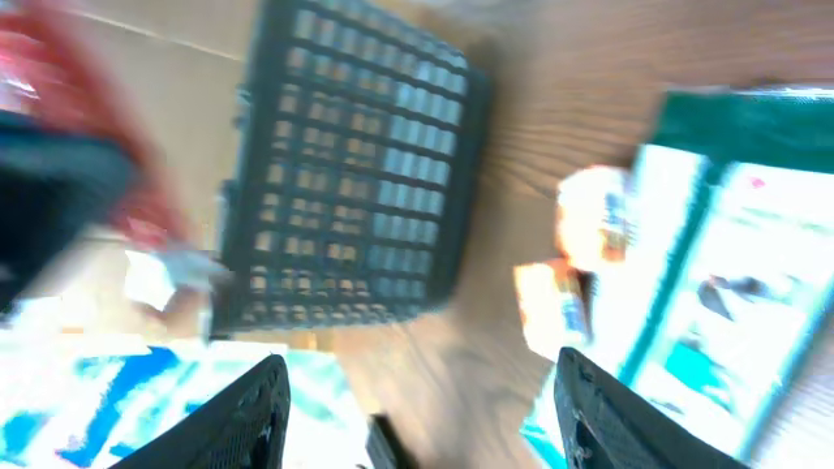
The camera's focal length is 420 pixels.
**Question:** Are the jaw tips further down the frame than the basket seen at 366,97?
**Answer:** Yes.

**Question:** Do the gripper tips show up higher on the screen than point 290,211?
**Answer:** No.

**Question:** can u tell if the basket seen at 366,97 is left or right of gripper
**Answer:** Left.

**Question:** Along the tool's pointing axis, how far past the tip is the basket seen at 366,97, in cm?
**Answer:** 39.5 cm.

